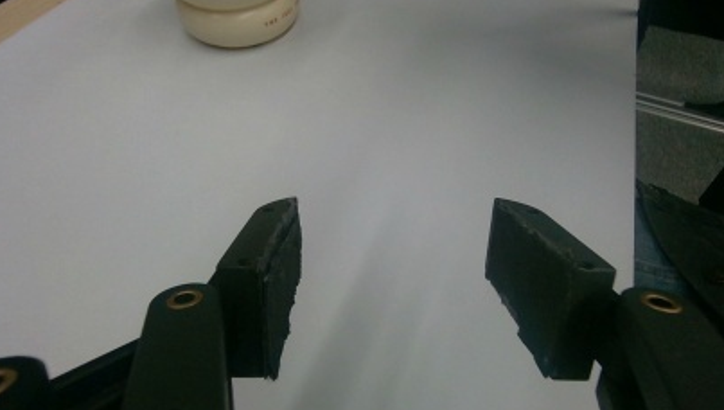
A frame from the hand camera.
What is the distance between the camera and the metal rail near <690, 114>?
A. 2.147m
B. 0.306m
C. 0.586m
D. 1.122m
D. 1.122m
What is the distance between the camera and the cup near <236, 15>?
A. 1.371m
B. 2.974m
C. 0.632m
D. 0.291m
D. 0.291m
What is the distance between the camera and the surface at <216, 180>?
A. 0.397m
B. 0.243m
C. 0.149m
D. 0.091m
B. 0.243m
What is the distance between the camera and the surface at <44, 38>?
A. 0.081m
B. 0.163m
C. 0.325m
C. 0.325m
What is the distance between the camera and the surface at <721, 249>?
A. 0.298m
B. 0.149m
A. 0.298m
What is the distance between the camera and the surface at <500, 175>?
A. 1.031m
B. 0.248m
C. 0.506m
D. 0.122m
B. 0.248m
